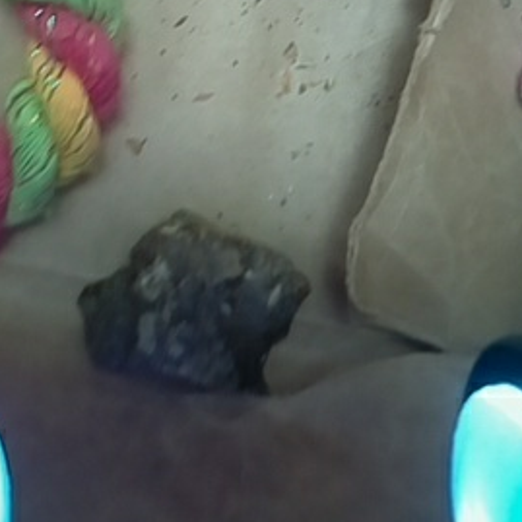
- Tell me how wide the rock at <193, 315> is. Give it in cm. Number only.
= 3.2
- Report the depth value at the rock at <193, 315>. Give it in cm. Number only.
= 11.2
